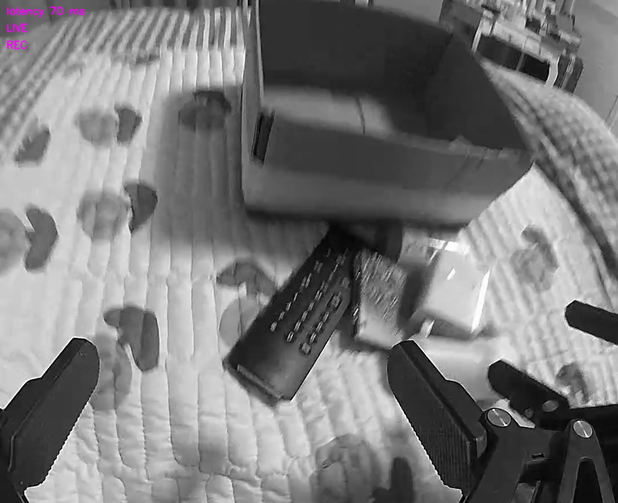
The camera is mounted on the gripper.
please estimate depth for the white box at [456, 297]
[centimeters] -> 23.0
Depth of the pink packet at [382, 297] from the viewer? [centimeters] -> 23.9
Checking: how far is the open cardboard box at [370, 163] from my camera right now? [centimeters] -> 20.5
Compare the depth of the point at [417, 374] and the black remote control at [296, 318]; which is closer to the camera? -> point at [417, 374]
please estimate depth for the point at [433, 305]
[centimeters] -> 22.5
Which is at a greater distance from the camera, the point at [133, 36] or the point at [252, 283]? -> point at [133, 36]
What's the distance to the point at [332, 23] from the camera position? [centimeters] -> 28.8
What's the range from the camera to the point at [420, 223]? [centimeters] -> 27.3
